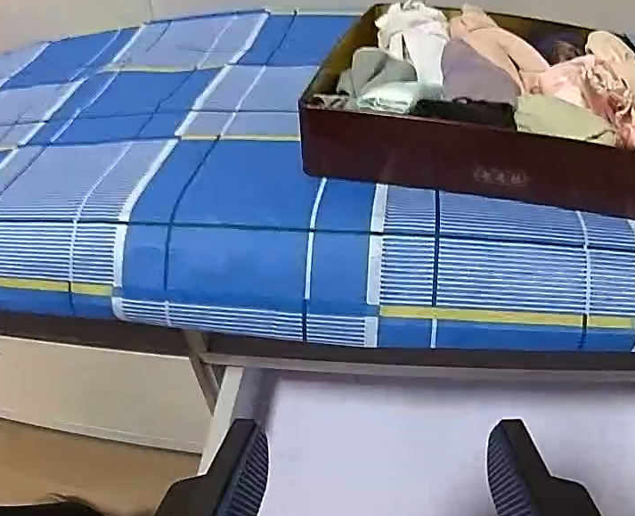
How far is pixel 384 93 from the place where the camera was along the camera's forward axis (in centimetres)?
37.6

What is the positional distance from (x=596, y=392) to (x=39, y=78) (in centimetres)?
76.8

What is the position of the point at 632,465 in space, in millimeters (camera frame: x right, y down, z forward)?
(315, 211, 459)

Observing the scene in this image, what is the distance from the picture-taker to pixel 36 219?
15.47 inches

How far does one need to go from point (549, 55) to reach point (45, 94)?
1.793ft

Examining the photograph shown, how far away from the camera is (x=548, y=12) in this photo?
62.3 cm

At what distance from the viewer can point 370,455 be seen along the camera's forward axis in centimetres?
51.1

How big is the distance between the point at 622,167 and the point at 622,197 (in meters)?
0.02

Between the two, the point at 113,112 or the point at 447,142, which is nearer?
the point at 447,142

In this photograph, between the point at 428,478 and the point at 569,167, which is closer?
the point at 569,167

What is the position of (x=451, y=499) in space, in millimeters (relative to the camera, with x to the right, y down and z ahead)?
(122, 227, 468)

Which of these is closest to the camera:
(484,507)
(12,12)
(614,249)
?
(614,249)

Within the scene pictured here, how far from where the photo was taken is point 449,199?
0.36 meters

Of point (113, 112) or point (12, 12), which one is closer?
point (113, 112)

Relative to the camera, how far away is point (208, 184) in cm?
39.8

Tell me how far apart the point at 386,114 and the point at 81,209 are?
9.32 inches

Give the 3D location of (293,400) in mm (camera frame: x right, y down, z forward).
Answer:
(-27, 149, 563)

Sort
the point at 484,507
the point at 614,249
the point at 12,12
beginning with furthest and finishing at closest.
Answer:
the point at 12,12, the point at 484,507, the point at 614,249

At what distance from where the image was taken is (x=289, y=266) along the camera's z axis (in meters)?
0.35

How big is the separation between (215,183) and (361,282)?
13.6 cm

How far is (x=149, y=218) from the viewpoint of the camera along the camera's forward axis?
1.234 ft

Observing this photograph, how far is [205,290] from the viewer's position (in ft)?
1.18

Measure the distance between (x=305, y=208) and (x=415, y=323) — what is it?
10.6 centimetres
